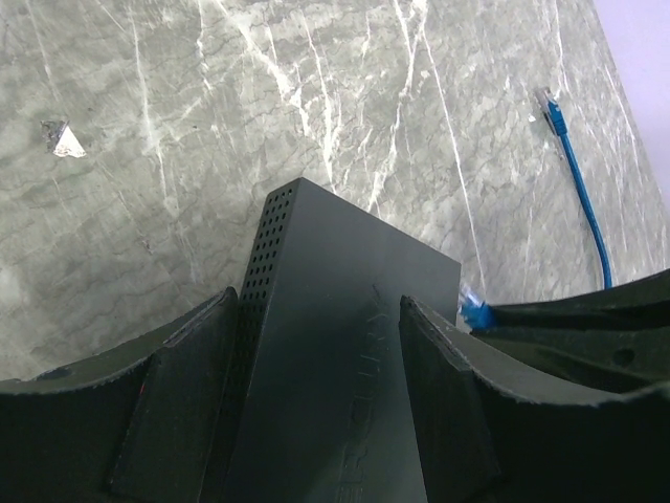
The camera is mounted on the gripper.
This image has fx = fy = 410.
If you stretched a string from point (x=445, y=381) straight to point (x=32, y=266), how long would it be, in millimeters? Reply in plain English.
distance from point (x=445, y=381) to point (x=32, y=266) is roughly 119 millimeters
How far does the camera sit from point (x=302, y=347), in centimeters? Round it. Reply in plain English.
Point (x=302, y=347) sits 14 centimeters from the camera.
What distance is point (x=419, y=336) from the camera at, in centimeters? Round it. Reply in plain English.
From the lens, point (x=419, y=336) is about 12 centimeters away.
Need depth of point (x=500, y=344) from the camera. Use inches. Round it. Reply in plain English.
The range from the camera to point (x=500, y=344) is 8 inches.
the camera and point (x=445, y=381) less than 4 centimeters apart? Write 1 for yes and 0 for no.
0
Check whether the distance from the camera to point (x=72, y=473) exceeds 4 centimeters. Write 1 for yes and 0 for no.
1
